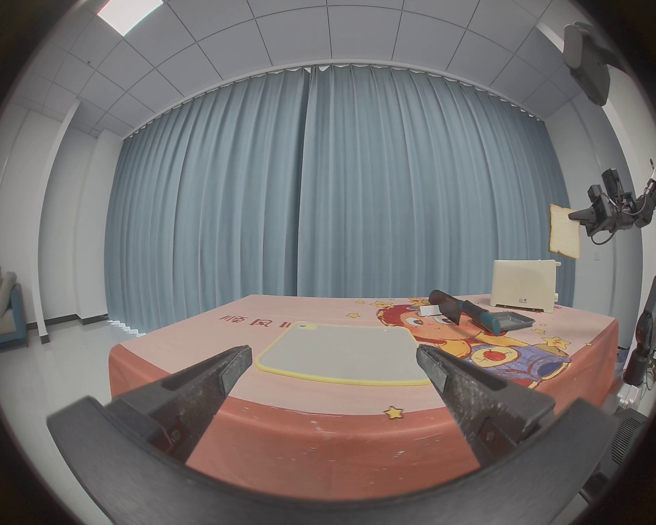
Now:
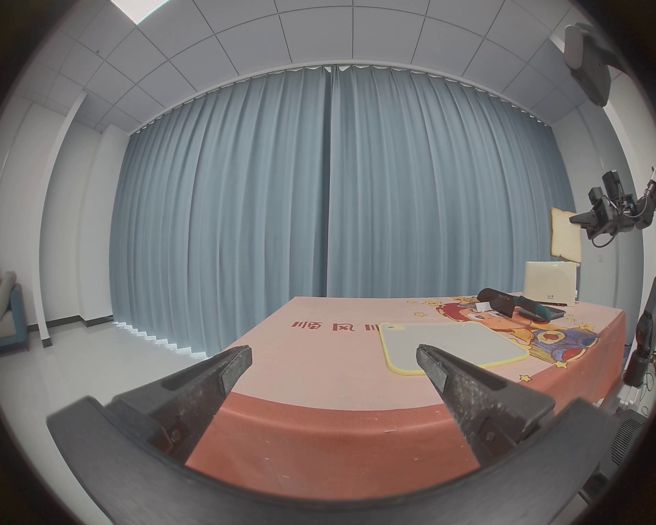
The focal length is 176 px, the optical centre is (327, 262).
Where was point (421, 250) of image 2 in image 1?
[395, 249]
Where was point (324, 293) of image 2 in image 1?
[295, 293]
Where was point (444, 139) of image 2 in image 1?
[423, 136]
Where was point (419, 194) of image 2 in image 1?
[393, 192]
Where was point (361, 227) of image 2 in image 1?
[333, 226]
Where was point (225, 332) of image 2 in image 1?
hidden
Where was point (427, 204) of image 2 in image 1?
[402, 202]
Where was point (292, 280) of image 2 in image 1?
[266, 280]
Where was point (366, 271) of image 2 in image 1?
[338, 271]
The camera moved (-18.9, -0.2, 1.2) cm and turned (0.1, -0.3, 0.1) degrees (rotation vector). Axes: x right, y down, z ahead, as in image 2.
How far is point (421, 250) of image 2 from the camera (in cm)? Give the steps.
Match in image 1: (395, 249)
Lens distortion: too large to triangulate
Estimated depth ≈ 112.4 cm
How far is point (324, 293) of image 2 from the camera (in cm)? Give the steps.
Match in image 1: (295, 293)
Lens distortion: small
Corrected for the turn = (295, 293) rotated by (-0.1, 0.3, -0.1) degrees = (296, 293)
Shift in x = 296 − 324 = -28 px
Pixels from centre = 296 − 327 = -31 px
Depth = (focal length × move right − pixels from centre × move ahead) ÷ shift = (176 × (-18.9) − (-31) × 1.2) ÷ (-28) = (-3326.4 − (-37.2)) ÷ (-28) = -3289.2 ÷ (-28) = 117.5 cm
